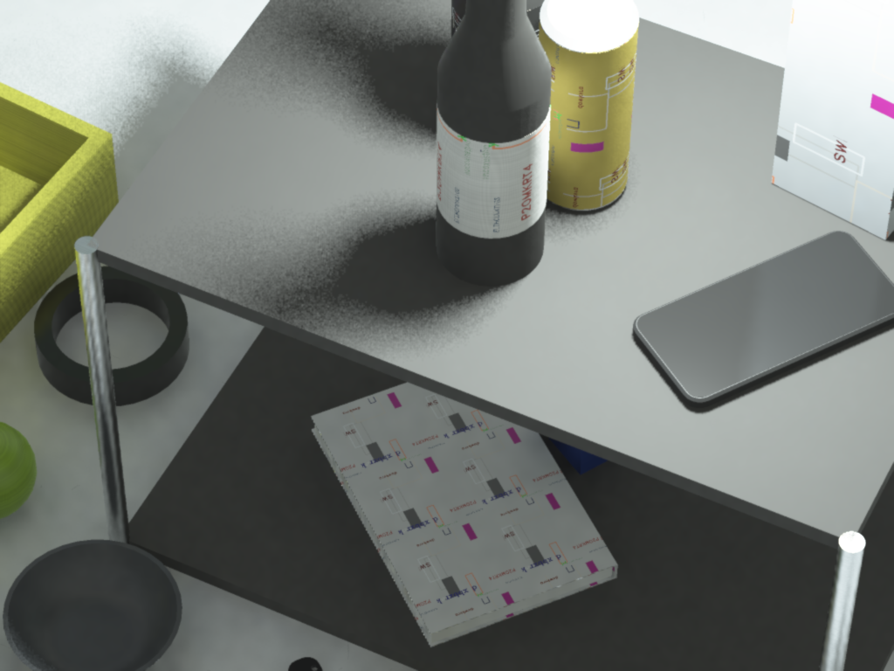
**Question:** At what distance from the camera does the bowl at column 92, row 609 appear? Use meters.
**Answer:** Around 2.07 m

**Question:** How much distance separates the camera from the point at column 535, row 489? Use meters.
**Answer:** Around 2.11 m

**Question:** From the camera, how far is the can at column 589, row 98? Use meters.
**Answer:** Around 1.84 m

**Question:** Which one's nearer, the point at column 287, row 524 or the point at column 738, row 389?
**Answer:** The point at column 738, row 389

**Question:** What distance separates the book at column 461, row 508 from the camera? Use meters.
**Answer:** Around 2.10 m

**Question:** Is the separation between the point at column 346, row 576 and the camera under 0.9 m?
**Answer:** Nope

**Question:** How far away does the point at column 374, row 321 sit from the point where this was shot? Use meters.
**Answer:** Around 1.86 m

